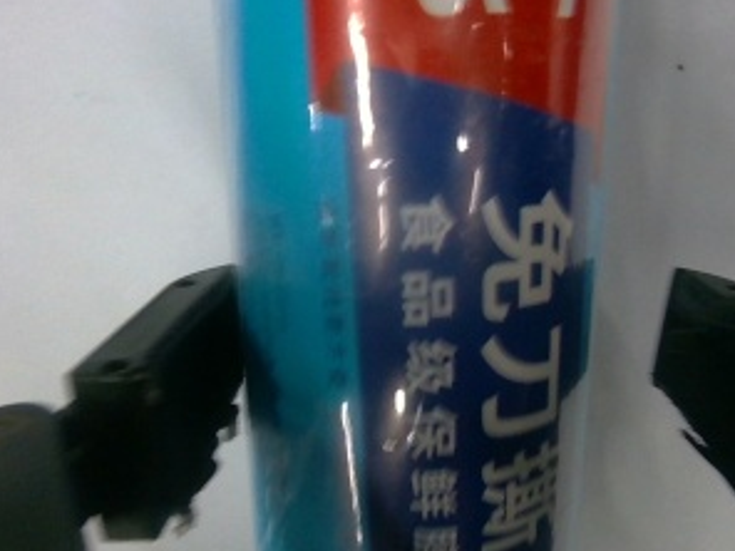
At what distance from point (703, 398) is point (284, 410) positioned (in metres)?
0.062

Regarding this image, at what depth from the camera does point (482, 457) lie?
0.071 metres

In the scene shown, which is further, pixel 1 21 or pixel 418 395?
pixel 1 21

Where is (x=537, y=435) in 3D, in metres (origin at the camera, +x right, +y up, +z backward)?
(0.023, -0.022, -0.073)

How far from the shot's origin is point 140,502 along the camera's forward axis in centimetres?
6.7

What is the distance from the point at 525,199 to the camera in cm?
6.4

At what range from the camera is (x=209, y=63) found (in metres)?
0.118

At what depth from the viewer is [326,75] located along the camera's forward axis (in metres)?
0.060

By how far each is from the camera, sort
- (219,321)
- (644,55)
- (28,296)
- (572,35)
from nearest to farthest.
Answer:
(572,35) → (219,321) → (644,55) → (28,296)

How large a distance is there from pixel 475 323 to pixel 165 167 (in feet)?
0.290

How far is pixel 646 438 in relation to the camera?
13.2 centimetres

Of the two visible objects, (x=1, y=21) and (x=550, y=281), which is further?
(x=1, y=21)

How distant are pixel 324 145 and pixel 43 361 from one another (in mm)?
114

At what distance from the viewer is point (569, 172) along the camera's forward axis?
6.6 centimetres

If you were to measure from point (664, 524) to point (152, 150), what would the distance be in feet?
0.520

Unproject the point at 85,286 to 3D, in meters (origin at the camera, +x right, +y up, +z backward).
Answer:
(-0.068, -0.003, -0.133)

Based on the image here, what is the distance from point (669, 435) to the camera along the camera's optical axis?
0.432 feet

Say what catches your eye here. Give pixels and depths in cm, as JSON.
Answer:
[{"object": "tube", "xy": [430, 274], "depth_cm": 6.5}]
